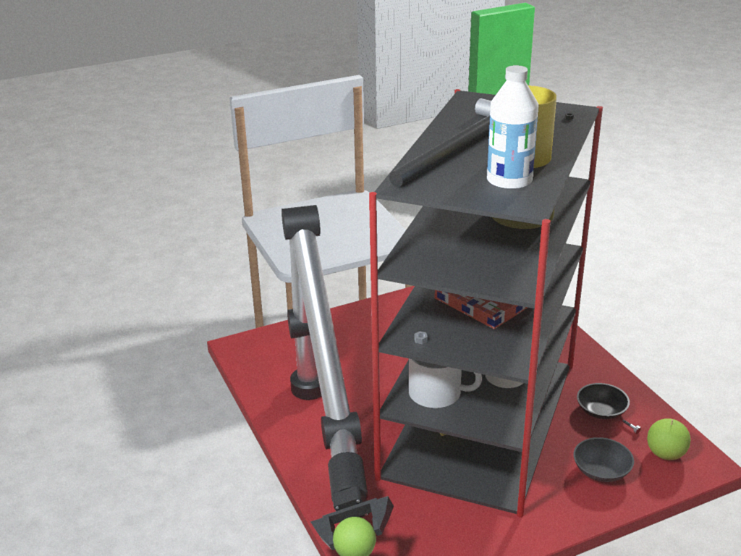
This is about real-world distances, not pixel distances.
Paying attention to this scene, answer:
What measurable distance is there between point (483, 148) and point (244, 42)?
466.5cm

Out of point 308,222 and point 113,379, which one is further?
point 113,379

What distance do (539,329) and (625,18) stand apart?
526.9 centimetres

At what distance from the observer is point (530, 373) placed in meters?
1.46

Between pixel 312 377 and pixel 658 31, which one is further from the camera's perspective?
pixel 658 31

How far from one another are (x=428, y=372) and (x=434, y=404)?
6.7 cm

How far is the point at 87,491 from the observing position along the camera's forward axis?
2675mm

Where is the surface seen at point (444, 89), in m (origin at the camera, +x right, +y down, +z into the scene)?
(0.369, -0.937, 4.817)

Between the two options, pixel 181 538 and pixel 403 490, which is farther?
pixel 181 538

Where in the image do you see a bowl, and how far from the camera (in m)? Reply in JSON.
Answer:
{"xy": [603, 400], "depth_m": 1.859}

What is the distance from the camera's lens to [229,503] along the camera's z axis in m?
2.63

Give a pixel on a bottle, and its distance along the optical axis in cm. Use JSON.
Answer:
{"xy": [512, 132], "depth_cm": 136.1}

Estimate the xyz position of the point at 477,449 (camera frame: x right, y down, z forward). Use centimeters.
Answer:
(19.2, 30.8, 174.5)

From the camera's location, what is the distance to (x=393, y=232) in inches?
115.84

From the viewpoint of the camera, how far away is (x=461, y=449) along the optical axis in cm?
174.6

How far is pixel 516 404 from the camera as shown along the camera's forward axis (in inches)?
64.40

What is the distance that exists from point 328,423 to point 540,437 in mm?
419

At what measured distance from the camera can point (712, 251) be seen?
3712 mm

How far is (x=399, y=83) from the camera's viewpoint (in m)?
4.69
